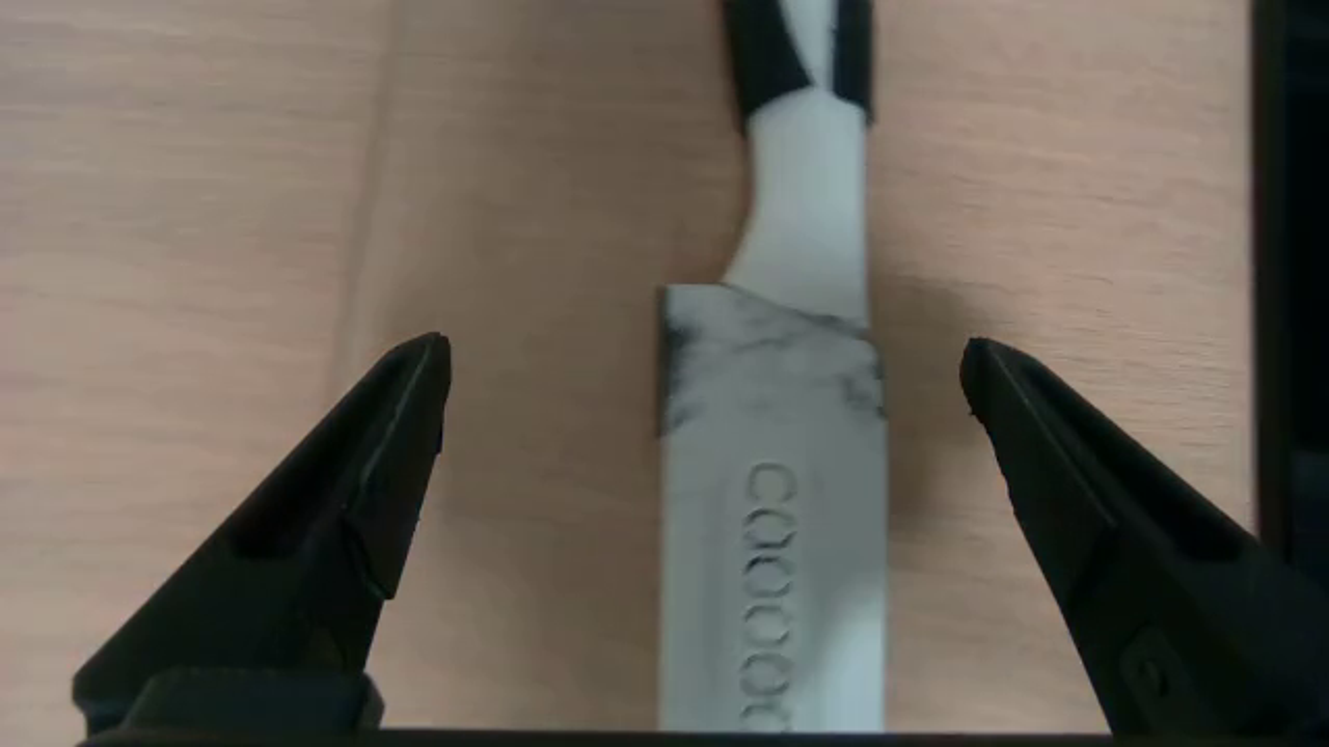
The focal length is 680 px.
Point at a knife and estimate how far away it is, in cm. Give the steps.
Location: (773, 416)
Edge pixels: (661, 365), (881, 366)
Apparent size = √((881 − 661)² + (366 − 365)²) = 220 px
Actual size ≈ 5.0 cm
Depth = focal length × actual size / apparent size = 680 × 5.0 / 220 = 15.5 cm
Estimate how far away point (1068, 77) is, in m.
0.183
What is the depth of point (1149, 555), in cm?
8.3
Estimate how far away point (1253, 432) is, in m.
0.169
